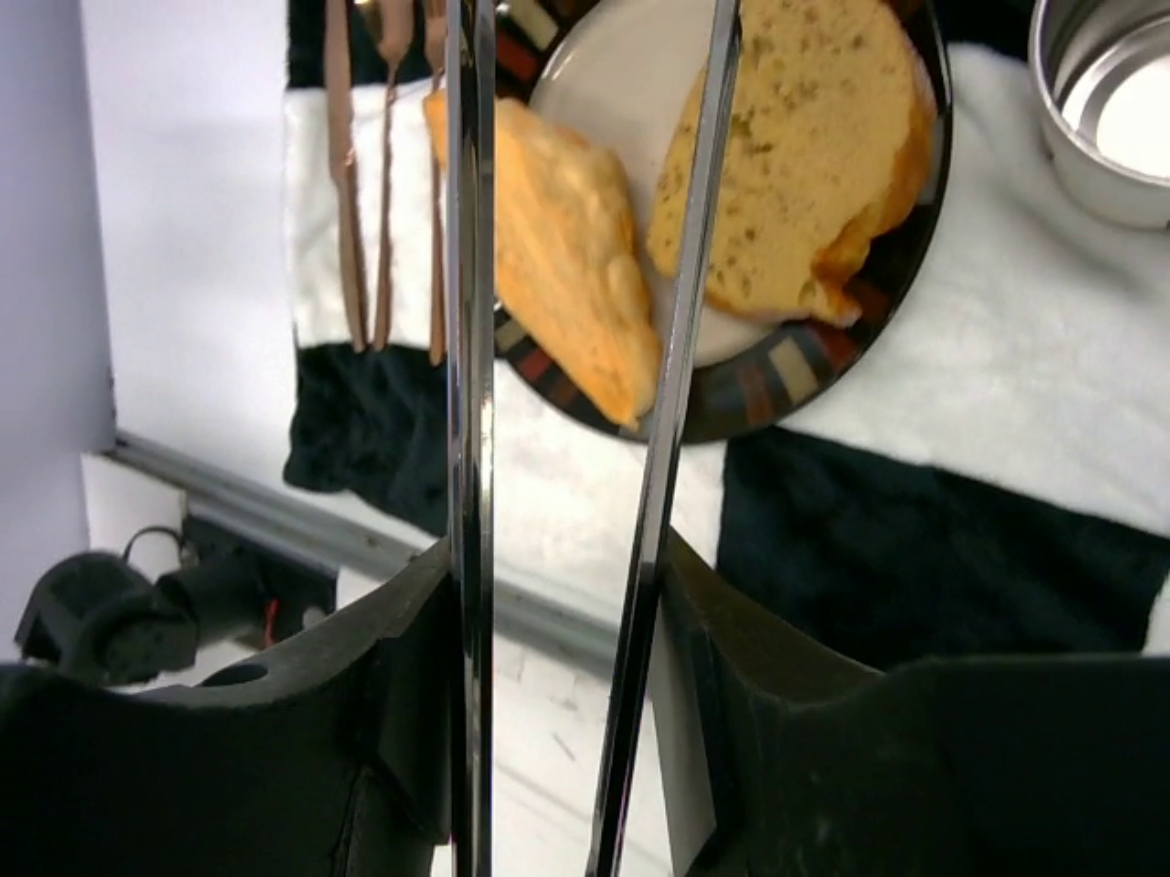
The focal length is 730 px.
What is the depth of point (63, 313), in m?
0.66
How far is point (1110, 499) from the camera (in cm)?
23.3
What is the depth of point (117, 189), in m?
0.57
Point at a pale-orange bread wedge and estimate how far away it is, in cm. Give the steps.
Location: (571, 282)
Endpoints: (538, 115), (596, 405)
Span in the image = sqrt((596 - 538)^2 + (405 - 115)^2) = 296 px
Physical span ≈ 11.7 cm
Distance = focal length * physical span / span in the image = 730 * 11.7 / 296 = 28.9 cm
